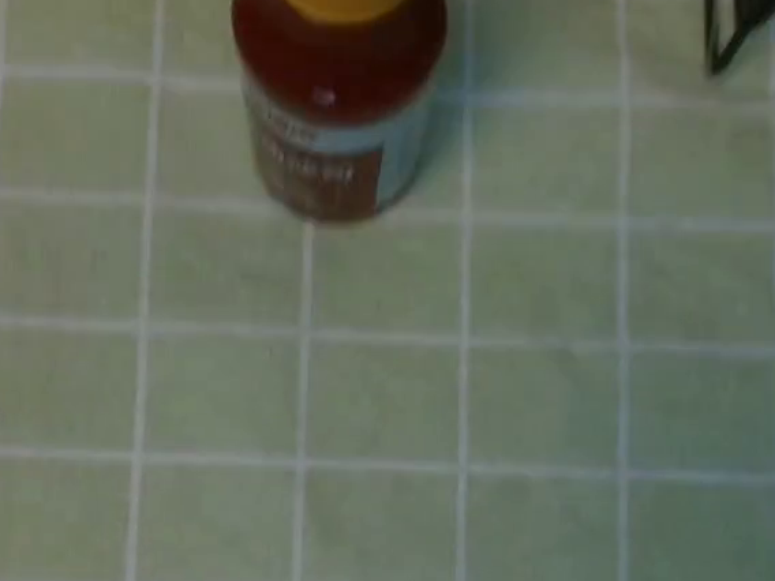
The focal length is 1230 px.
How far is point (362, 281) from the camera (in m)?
0.38
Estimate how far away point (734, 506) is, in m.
0.37
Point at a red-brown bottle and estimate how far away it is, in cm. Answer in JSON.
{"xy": [341, 3], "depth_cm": 25.2}
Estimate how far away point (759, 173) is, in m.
0.39
